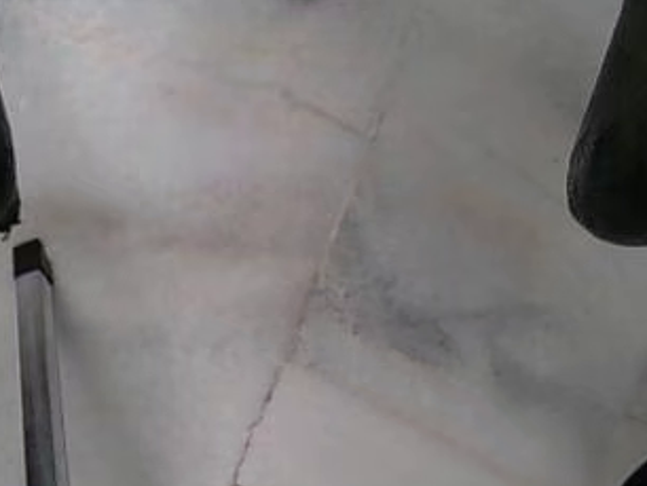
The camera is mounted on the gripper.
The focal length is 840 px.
What is the true 3D distance from the point at (37, 324) to the point at (53, 353)? Measure in centimetres.
=> 2.3 centimetres
Which lies at the greater depth: the point at (53, 353) or the point at (352, 349)?
=> the point at (352, 349)
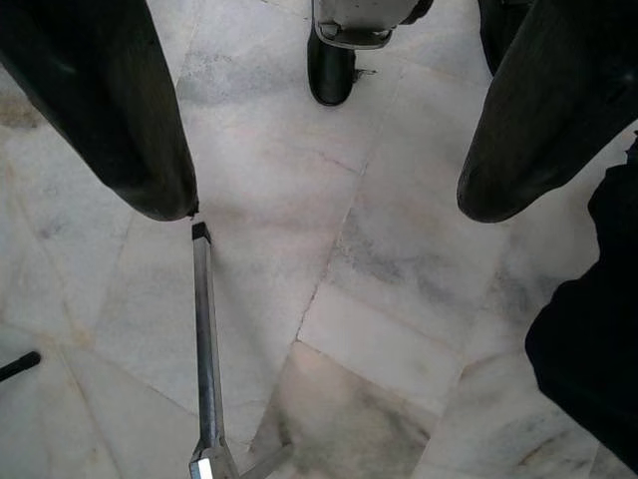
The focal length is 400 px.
What is the true 3D distance from the point at (295, 139) to the point at (268, 314)? Measure in centimetres.
=> 29.0 centimetres
Which lies at the greater depth: the point at (244, 425) or the point at (285, 44)?
=> the point at (244, 425)
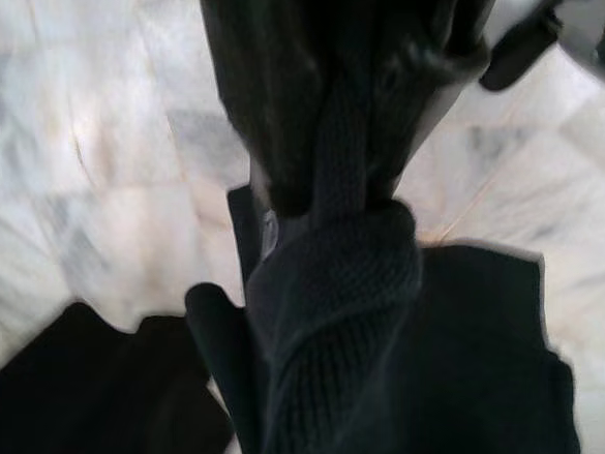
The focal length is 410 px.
What is the true 3D distance from the point at (415, 409) to the point at (130, 202)? Measure in centimetres.
=> 86.8 centimetres
Which lies at the greater depth: the point at (487, 191) or the point at (415, 409)?
=> the point at (487, 191)
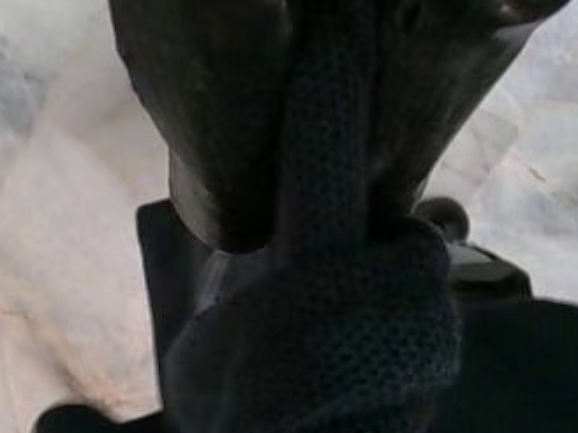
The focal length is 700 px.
What is the true 3D distance from the point at (522, 236) to the point at (575, 168)? Measure in centimetres.
=> 9.0 centimetres
Which lies at the greater depth: the point at (13, 213) or the point at (400, 286)?
=> the point at (13, 213)
